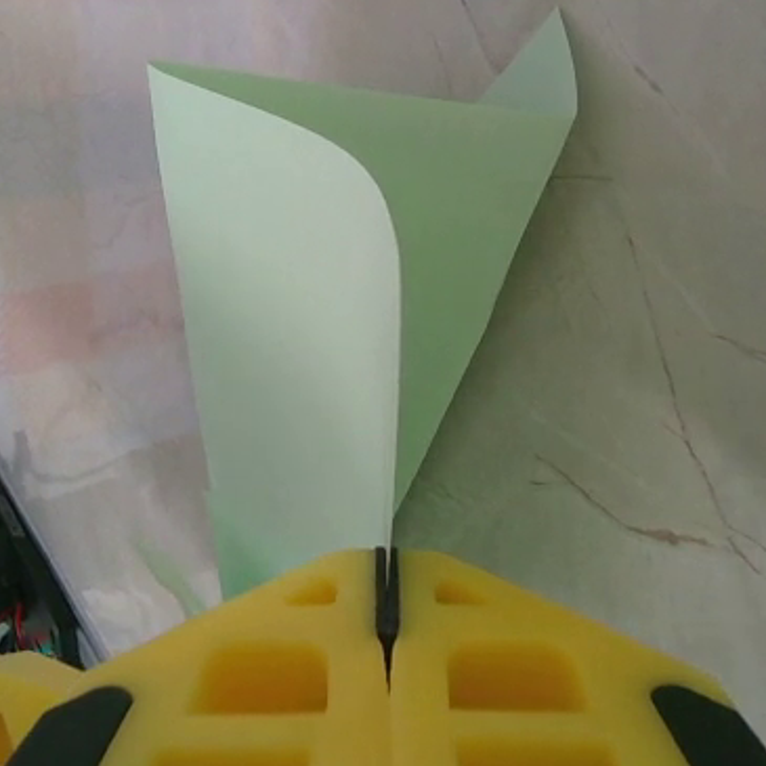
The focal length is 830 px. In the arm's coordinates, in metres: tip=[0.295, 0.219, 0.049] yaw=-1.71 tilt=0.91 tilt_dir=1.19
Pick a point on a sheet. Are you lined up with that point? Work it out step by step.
Sheet: pixel (282, 326)
Spot straight below the gripper: (616, 479)
Gap right in the image ~ -0.056 m
Gap up in the image ~ 0.013 m
Image right, in the arm's axes = (cos(yaw), sin(yaw)) = (cos(-1.71), sin(-1.71)) = (-0.139, -0.990)
Image up, in the arm's axes = (-sin(yaw), cos(yaw)) = (0.990, -0.139)
Move = gap right * image right + gap up * image up = -0.056 * (-0.139, -0.990) + 0.013 * (0.990, -0.139) = (0.021, 0.054) m
Goal = tip + move = (0.295, 0.219) + (0.021, 0.054) = (0.316, 0.273) m
Length of the move = sqrt(0.021**2 + 0.054**2) = 0.058 m
Lined up (within 0.02 m)? 0.058 >= 0.02, so no
